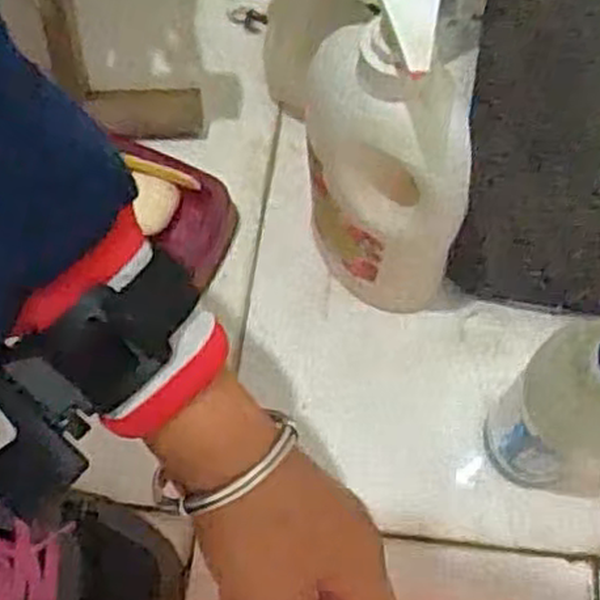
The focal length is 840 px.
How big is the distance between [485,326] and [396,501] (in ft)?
0.427

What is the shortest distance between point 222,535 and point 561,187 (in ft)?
1.224

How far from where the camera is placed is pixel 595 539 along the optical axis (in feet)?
1.664

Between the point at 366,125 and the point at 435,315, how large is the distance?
0.193 metres

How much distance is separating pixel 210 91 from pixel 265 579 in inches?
16.54

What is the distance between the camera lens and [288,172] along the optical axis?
610 millimetres

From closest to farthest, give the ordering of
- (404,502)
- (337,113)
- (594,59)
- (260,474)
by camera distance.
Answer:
1. (260,474)
2. (337,113)
3. (404,502)
4. (594,59)

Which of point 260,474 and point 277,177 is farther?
point 277,177

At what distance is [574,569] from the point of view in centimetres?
50.5

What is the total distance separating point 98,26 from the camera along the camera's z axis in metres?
0.662

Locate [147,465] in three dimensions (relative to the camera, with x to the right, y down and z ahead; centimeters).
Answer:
(-9.2, 10.0, 51.8)

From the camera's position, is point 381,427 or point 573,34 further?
point 573,34

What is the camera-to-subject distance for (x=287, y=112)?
625mm

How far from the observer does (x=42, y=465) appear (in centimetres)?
29.7

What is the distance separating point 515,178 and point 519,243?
4.7cm

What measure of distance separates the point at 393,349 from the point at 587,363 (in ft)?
0.648

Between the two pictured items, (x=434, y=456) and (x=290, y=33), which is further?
(x=290, y=33)

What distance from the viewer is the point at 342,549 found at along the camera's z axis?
322mm

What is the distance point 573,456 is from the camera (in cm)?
41.6

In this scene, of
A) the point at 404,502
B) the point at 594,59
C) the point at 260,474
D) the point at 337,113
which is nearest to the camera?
the point at 260,474

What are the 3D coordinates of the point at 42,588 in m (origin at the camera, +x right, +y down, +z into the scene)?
(-0.135, 0.152, 0.454)

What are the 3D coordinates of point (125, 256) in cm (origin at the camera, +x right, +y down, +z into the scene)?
(-5.7, -1.4, 28.0)

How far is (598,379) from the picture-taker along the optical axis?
1.224 feet
